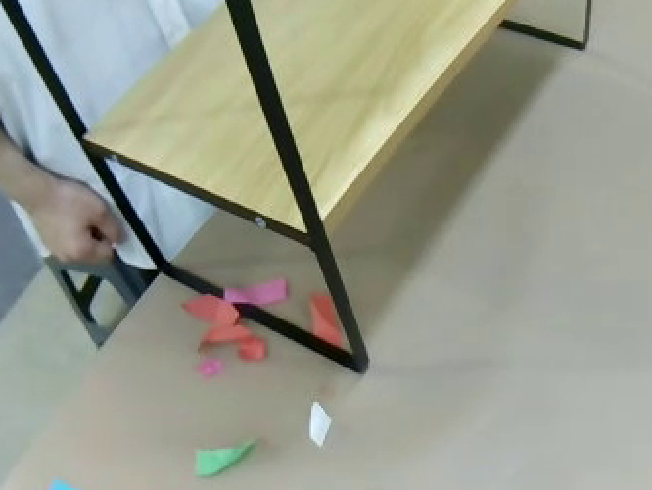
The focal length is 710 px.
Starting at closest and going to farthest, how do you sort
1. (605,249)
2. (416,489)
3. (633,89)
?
(416,489) < (605,249) < (633,89)

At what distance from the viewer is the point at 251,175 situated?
412 mm

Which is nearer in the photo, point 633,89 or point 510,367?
point 510,367

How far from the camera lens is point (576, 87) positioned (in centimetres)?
63.1

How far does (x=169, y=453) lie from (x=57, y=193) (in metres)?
0.33

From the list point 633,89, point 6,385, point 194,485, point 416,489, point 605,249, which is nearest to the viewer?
point 416,489

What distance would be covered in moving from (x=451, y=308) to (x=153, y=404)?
23.6cm

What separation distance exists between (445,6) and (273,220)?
20.3 cm

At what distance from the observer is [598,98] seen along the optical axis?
0.62m

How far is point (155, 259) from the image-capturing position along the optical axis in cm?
58.1

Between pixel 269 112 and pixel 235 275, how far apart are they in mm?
288

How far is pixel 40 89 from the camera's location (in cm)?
67.4

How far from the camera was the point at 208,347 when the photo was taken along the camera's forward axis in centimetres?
54.2

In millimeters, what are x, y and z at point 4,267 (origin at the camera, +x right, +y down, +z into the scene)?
(-917, 43, 1892)

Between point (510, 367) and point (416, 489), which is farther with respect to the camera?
point (510, 367)

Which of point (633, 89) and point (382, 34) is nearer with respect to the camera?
point (382, 34)

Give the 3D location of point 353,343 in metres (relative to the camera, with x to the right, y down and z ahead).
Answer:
(0.018, 0.065, 0.467)

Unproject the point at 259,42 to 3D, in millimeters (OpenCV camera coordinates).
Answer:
(-28, -81, 279)

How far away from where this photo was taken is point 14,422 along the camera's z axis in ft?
5.21

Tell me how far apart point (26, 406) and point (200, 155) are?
4.655ft

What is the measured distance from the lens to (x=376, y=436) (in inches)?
18.48

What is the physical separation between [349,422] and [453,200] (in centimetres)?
20.5

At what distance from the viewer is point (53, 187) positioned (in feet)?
2.28
